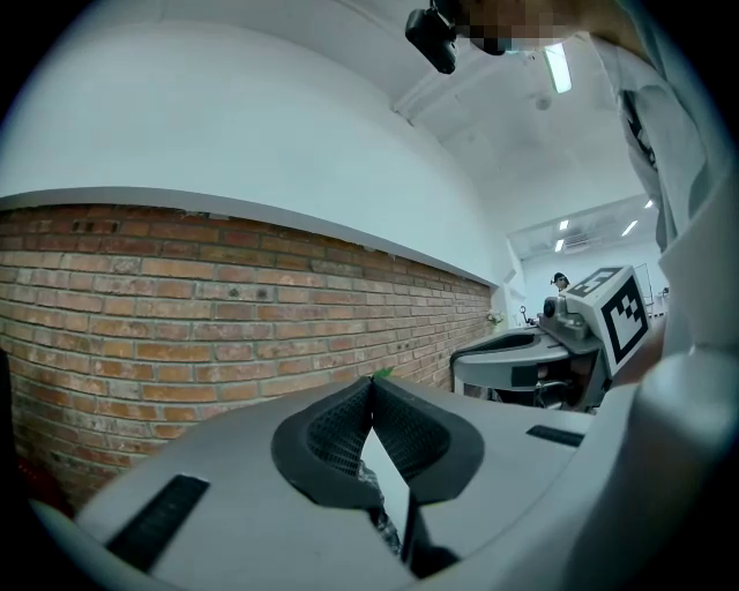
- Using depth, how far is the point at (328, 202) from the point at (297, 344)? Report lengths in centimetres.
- 51.6 cm
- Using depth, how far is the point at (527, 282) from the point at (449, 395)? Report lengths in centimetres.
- 656.0 cm
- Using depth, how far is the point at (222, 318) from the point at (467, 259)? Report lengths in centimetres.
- 156.7 cm
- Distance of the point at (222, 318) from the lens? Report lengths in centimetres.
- 44.3 cm
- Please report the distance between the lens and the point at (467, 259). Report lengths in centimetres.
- 130.6 cm
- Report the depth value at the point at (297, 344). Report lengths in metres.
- 0.574 m
